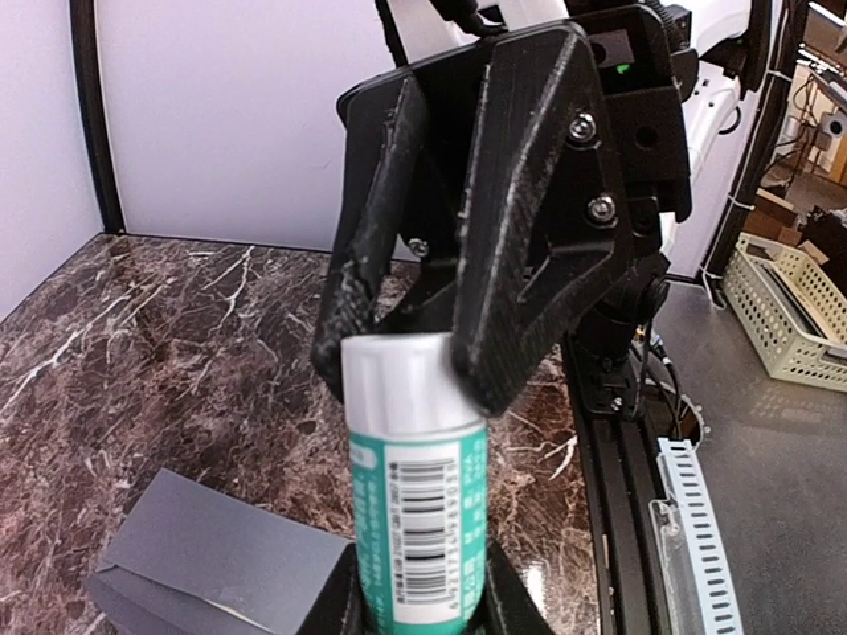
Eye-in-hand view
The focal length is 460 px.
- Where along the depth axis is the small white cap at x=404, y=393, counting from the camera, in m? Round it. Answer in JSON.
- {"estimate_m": 0.06}
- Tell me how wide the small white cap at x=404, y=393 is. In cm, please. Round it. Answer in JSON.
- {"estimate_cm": 2}
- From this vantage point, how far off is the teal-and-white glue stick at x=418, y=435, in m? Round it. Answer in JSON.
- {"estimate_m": 0.06}
